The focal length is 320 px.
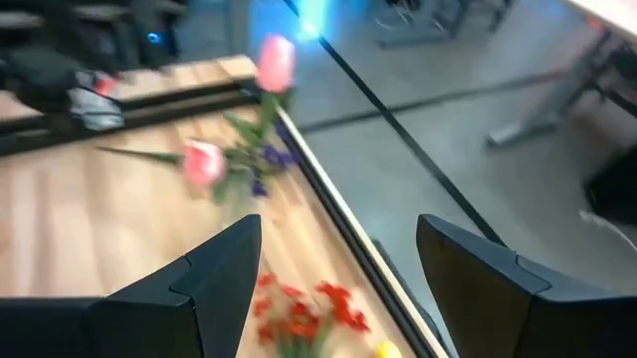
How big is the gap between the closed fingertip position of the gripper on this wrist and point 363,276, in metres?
0.434

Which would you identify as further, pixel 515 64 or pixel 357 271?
pixel 515 64

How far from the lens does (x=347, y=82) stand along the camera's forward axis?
7.677ft

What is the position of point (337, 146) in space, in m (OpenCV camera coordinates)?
(0.125, -0.171, 1.905)

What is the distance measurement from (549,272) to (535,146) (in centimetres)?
260.2

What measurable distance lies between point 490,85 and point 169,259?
2838mm

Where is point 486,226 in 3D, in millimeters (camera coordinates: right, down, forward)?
(906, 269, 1722)

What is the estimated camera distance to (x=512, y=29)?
3.383 meters

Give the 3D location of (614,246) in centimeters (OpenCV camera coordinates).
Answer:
(163.4, 38.6, 176.0)

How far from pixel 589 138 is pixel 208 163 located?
2.992 m

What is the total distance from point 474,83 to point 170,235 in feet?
8.920

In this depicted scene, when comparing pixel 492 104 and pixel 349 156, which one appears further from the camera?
pixel 492 104

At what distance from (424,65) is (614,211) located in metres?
1.616

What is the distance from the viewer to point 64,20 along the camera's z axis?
0.937 ft

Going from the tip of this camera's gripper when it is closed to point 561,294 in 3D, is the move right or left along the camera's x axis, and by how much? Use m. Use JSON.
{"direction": "right", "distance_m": 0.035}

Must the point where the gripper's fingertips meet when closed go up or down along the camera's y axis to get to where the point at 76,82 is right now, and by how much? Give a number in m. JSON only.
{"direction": "up", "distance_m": 0.172}

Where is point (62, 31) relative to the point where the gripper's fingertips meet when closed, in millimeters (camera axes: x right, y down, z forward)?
(-243, -150, 184)

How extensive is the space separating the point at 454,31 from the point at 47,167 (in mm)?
3347

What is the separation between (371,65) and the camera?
2537 millimetres

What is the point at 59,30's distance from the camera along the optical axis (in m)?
0.292

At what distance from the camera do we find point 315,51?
2.537 meters

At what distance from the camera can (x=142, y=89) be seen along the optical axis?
68.9cm

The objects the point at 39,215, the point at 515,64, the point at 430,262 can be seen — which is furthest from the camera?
the point at 515,64

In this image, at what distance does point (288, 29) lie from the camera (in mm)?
2658

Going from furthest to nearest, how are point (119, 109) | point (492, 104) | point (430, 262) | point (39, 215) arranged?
1. point (492, 104)
2. point (119, 109)
3. point (39, 215)
4. point (430, 262)

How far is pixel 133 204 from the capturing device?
1.737 ft

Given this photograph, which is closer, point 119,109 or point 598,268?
point 119,109
